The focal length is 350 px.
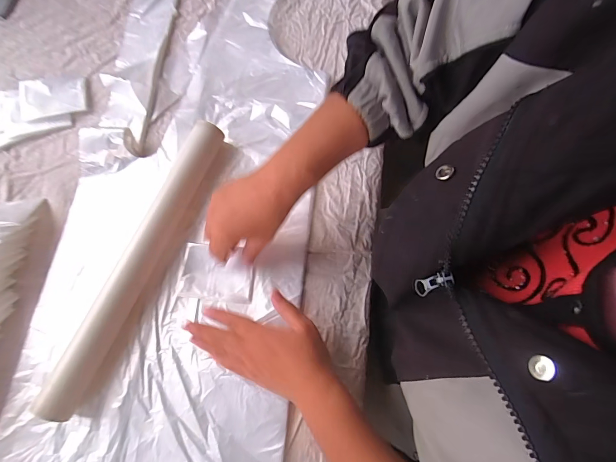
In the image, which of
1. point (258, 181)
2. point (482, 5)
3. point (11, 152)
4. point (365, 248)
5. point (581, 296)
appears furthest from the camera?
point (11, 152)

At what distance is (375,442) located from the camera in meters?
0.309

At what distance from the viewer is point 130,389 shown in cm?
38.3

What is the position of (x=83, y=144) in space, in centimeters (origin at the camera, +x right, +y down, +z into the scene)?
(-29.4, -11.3, 45.9)

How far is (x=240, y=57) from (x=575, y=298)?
0.492 m

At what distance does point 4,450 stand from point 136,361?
153 millimetres

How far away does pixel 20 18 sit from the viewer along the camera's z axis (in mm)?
556

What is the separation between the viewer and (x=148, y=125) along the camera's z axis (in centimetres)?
48.9

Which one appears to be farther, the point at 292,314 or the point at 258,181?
the point at 292,314

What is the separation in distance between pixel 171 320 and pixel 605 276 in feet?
1.288

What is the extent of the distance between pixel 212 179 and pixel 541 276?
368mm

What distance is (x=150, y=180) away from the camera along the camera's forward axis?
468 mm

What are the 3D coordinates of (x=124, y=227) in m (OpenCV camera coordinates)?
(-0.237, -0.005, 0.454)

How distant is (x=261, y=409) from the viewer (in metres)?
0.371

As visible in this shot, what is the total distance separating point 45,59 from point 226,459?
607mm

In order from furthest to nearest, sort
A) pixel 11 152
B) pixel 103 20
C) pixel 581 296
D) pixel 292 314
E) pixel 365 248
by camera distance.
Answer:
pixel 103 20 → pixel 11 152 → pixel 365 248 → pixel 292 314 → pixel 581 296

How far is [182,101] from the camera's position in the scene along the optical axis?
0.486 meters

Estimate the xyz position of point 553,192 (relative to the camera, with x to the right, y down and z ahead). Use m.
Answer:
(0.115, -0.018, 0.165)

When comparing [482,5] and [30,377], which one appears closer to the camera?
[482,5]

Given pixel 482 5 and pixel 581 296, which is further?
pixel 482 5

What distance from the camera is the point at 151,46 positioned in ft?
1.719

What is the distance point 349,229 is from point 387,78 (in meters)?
0.184

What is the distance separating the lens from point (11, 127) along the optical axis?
488mm
